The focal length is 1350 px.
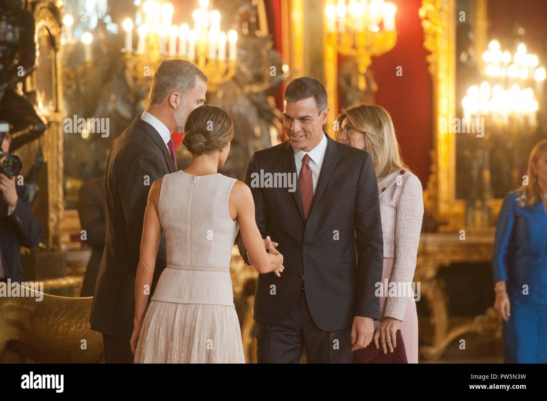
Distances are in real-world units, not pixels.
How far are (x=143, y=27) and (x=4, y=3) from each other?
2668 millimetres

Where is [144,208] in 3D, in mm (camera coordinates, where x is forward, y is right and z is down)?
(5461, -521, 31)

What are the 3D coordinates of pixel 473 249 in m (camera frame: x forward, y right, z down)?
(14.67, 2.18, 0.53)

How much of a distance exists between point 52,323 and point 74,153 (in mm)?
6117

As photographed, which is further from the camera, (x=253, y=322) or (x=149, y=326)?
(x=253, y=322)

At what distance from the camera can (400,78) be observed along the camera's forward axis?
50.4 feet

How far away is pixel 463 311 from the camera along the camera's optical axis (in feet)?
51.6

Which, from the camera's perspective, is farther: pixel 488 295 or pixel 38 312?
pixel 488 295

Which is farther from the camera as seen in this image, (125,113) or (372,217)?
(125,113)

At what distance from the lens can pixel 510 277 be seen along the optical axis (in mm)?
8844

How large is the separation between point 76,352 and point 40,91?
4.70 metres

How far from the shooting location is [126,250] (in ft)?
18.4

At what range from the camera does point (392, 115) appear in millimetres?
15289

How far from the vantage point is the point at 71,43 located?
1265 centimetres

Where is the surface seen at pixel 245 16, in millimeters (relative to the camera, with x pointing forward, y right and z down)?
(14070, -287, -1916)

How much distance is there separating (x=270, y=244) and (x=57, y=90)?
5932 millimetres

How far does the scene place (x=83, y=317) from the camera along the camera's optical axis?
675 centimetres

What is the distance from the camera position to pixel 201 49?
1263 cm

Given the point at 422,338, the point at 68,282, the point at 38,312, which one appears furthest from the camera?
the point at 422,338

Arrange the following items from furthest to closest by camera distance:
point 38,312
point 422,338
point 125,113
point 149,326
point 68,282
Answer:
point 422,338 → point 125,113 → point 68,282 → point 38,312 → point 149,326

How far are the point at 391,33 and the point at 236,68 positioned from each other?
1700 mm

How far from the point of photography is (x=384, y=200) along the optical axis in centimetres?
634

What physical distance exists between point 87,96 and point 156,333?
7.93 meters
